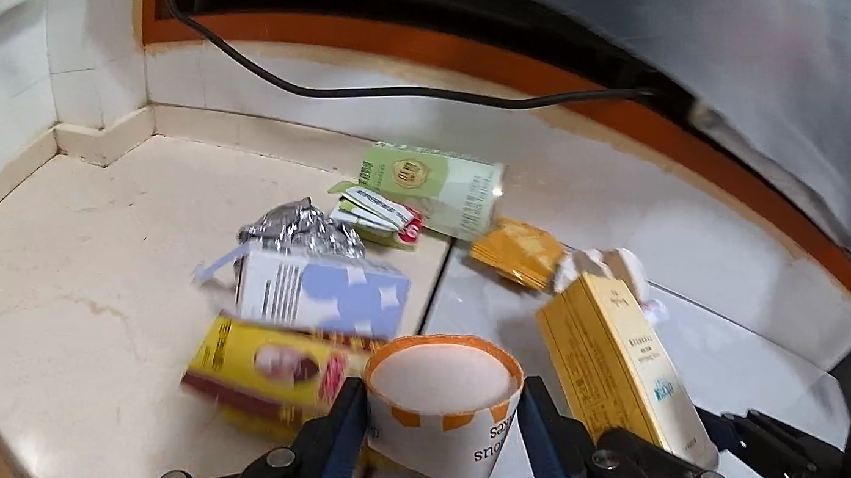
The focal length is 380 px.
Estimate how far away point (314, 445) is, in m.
0.079
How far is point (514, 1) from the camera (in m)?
0.201
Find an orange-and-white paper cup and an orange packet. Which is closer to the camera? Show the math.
Orange-and-white paper cup: pixel (446, 405), depth ≈ 10.5 cm
Orange packet: pixel (516, 249), depth ≈ 25.3 cm
Compare the depths: 10.5 < 25.3
Closer: orange-and-white paper cup
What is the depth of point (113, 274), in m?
0.200
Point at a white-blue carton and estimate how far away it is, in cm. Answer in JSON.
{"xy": [317, 295], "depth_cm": 17.4}
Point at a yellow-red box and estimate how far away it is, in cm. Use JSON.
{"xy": [256, 368], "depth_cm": 15.8}
